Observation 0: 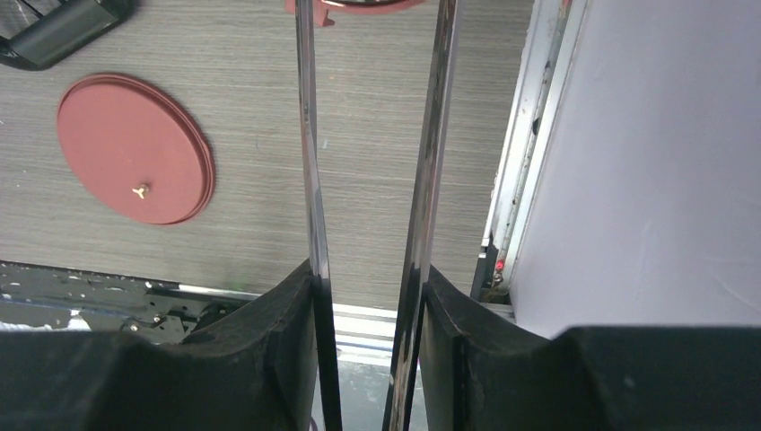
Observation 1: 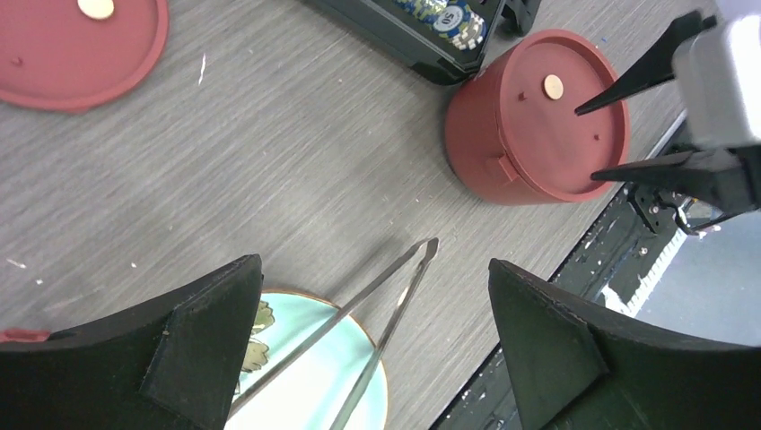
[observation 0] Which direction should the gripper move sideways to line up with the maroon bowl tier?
left
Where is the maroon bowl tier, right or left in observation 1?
right
